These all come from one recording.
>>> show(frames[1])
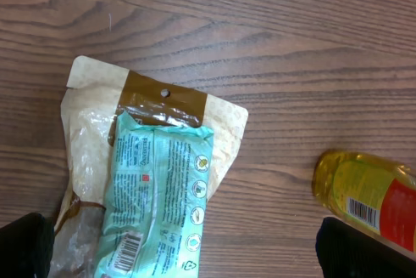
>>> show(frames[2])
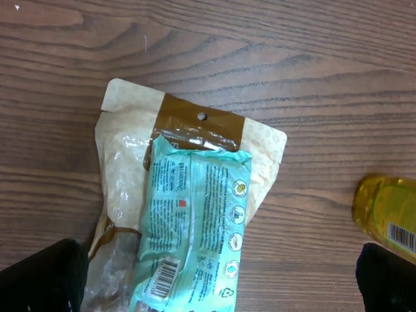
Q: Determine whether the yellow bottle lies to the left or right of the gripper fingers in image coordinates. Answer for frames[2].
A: Right.
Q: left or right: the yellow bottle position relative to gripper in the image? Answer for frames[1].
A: Right.
